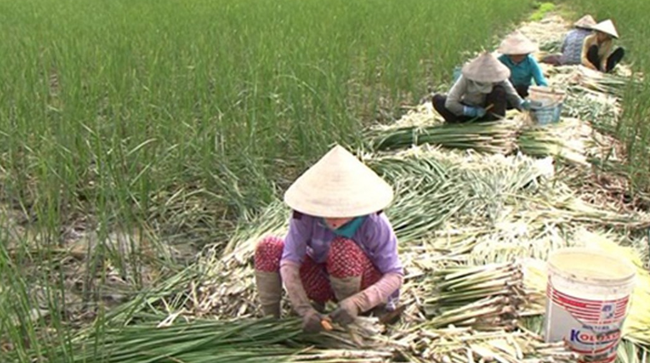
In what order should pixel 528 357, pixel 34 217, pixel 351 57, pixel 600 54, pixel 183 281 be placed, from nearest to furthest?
pixel 528 357
pixel 183 281
pixel 34 217
pixel 351 57
pixel 600 54

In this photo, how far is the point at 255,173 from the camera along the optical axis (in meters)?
2.60

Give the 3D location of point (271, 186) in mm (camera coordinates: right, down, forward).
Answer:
(-222, 20, 2705)

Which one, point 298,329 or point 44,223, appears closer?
point 298,329

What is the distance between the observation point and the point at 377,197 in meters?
1.58

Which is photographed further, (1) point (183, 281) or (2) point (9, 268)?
(1) point (183, 281)

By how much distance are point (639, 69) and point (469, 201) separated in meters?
2.92

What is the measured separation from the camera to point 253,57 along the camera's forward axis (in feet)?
12.4

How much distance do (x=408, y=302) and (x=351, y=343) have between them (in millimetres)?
357

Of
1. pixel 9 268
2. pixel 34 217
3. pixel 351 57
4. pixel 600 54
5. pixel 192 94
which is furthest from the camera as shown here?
pixel 600 54

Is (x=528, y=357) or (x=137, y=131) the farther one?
(x=137, y=131)

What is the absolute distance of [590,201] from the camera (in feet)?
8.69

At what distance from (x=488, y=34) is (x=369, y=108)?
352cm

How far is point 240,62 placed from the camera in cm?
376

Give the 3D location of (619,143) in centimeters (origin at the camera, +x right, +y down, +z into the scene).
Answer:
(150, -19, 331)

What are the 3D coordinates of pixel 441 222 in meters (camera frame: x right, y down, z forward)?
(0.42, 0.15, 2.38)

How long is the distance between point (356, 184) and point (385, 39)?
3691 millimetres

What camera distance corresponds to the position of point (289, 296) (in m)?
1.67

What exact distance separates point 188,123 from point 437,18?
4.27 meters

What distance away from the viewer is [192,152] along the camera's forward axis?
2.72 metres

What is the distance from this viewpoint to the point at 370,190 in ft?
5.20

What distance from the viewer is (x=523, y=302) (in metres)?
1.80

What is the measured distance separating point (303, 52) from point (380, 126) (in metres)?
0.62
